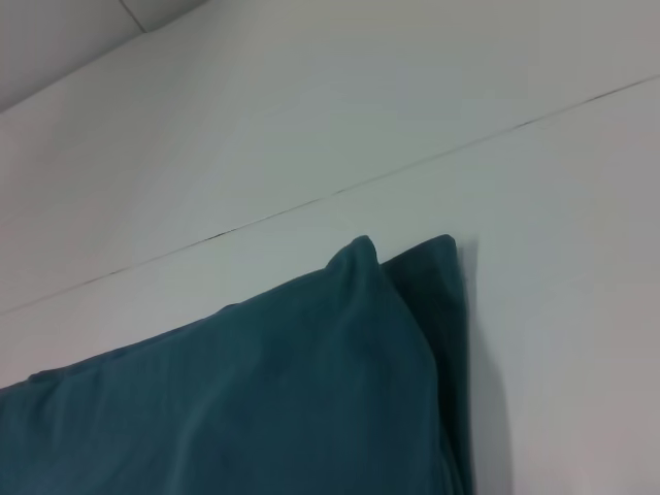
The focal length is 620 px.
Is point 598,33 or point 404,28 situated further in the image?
point 404,28

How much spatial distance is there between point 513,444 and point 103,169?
1.969ft

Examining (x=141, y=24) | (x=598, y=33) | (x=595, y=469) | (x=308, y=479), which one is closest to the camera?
(x=595, y=469)

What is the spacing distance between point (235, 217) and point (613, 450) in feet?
1.12

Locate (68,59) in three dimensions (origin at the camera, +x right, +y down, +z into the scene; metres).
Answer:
(-0.458, -0.327, 1.082)

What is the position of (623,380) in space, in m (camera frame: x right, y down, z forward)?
(0.119, 0.054, 0.262)

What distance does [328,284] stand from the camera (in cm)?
34.8

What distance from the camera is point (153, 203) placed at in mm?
604

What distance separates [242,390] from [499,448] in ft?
0.47

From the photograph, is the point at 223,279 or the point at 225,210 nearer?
the point at 223,279

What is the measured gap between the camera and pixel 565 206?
0.34 m

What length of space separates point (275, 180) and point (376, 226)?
0.444ft

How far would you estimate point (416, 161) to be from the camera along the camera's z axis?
435mm

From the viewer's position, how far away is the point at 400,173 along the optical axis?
17.12 inches

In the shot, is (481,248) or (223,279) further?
(223,279)

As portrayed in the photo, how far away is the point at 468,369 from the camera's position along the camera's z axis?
0.30 metres

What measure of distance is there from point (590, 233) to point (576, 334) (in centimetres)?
6.1

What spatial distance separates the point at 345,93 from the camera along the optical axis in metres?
0.55

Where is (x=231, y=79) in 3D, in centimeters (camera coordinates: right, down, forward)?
(-11.9, -19.3, 71.2)

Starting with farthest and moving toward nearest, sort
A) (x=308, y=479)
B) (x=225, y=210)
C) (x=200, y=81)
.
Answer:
(x=200, y=81)
(x=225, y=210)
(x=308, y=479)

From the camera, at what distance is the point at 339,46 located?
62.2cm

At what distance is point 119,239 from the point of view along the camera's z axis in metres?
0.59

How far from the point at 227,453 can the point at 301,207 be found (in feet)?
0.67
